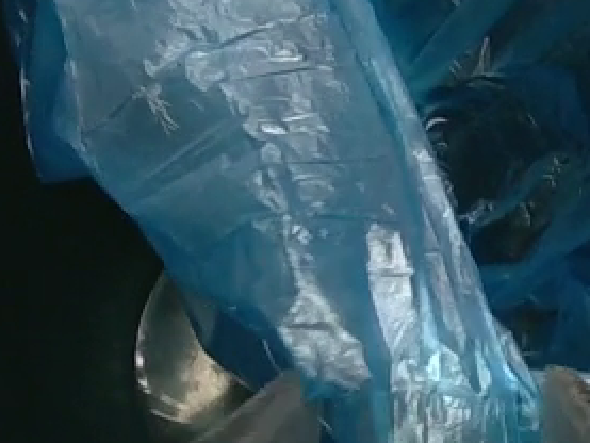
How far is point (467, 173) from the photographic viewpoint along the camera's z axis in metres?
0.243

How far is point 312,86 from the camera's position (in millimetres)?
155

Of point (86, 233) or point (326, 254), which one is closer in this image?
point (326, 254)

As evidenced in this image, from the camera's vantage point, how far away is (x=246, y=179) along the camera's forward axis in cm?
15.1

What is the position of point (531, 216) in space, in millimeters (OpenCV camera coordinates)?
(64, -2, 222)

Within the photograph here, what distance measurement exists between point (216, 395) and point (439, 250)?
0.291 meters

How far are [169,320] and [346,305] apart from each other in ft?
0.943

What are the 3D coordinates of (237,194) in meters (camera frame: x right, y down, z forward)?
(-0.010, -0.004, 0.151)

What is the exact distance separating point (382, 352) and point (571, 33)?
0.111m

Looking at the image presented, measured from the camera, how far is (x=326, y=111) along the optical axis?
6.02 inches

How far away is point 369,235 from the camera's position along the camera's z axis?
0.147m

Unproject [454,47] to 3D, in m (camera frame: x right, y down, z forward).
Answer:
(0.045, -0.049, 0.236)

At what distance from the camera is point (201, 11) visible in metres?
0.164

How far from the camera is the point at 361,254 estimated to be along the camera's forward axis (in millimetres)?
146

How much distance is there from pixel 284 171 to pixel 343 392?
0.131 feet

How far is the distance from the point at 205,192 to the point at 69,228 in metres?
0.196

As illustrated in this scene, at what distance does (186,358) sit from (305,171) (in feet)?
0.947

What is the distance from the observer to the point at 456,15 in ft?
0.759

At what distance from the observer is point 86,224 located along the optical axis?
1.134 feet
